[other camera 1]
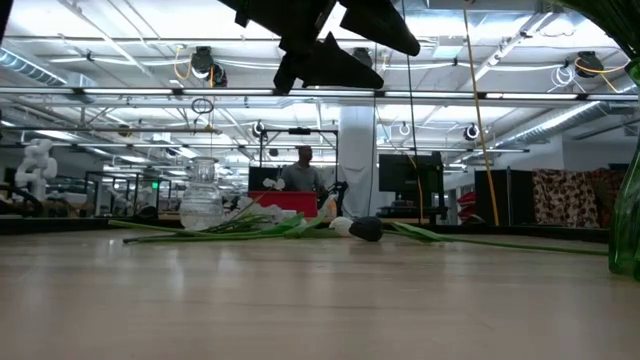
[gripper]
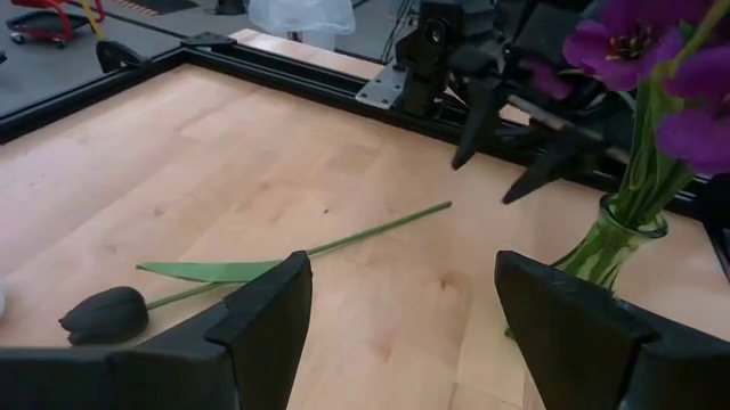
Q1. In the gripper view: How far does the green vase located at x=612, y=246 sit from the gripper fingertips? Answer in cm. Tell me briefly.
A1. Something like 16.0 centimetres.

